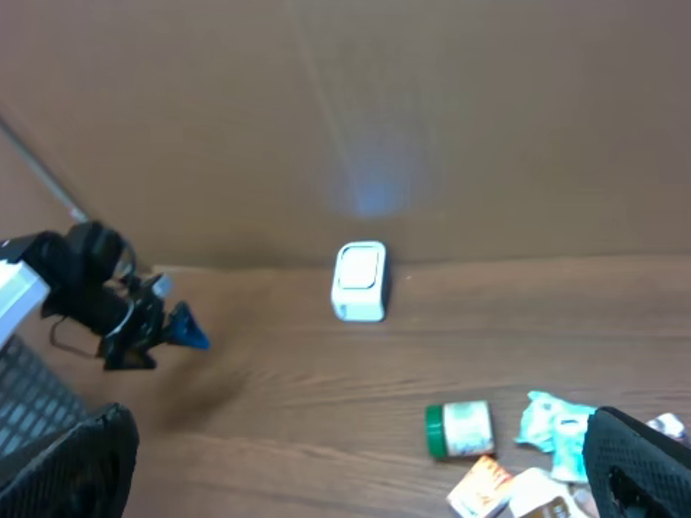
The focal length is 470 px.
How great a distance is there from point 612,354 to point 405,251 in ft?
1.291

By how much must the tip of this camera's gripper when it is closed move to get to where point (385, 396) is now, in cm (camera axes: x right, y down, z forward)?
(5.9, 17.9, 63.1)

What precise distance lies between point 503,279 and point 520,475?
13.43 inches

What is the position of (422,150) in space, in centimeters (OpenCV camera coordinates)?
(12.1, -17.0, 72.6)

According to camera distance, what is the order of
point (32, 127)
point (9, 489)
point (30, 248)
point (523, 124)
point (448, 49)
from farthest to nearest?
point (32, 127), point (523, 124), point (448, 49), point (30, 248), point (9, 489)

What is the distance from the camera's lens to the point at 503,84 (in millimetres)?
617

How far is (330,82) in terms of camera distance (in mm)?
682

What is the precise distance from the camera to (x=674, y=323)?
65.8 cm

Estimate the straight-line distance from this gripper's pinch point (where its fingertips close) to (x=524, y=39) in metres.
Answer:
0.604

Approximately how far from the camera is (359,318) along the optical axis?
0.844m

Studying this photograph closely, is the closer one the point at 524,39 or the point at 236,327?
the point at 524,39

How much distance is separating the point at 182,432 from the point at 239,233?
40.1 centimetres

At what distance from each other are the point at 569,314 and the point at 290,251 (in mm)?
550

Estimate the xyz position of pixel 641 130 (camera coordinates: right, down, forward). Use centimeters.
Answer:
(40.0, -17.4, 61.2)

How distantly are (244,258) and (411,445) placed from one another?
0.570 meters

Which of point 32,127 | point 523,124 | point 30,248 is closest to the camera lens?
point 30,248

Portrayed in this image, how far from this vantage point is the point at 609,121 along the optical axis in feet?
2.017

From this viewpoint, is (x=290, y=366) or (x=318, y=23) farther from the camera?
(x=290, y=366)

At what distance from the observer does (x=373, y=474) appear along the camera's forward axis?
646mm

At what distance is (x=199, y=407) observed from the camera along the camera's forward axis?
0.828m

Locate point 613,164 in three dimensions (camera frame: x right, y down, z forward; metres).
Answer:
(0.390, -0.137, 0.659)

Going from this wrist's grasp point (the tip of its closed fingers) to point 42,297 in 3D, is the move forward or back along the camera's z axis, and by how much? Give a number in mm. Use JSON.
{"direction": "forward", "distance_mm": 437}

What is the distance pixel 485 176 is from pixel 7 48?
81.9 centimetres

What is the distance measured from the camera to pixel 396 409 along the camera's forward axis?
0.705m

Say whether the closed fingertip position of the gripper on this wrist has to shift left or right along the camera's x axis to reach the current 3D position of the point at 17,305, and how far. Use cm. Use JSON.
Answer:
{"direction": "left", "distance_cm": 35.3}

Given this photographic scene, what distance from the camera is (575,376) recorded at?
0.651m

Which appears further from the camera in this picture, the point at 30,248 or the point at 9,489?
the point at 30,248
